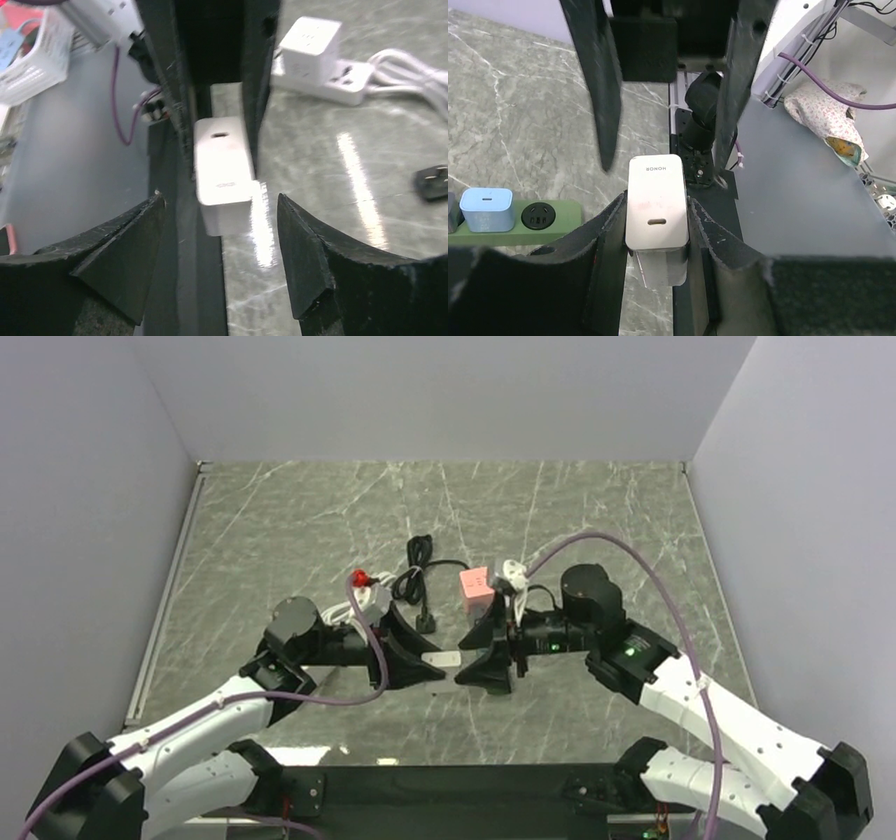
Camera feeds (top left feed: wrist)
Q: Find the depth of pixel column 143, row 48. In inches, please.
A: 14.8
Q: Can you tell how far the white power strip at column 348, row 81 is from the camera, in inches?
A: 14.8
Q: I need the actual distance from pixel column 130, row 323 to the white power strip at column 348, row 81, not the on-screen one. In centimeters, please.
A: 38.3
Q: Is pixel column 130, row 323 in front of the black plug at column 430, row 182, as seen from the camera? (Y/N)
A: Y
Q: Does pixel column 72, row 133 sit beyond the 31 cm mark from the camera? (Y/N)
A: Y
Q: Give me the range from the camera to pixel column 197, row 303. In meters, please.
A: 0.349
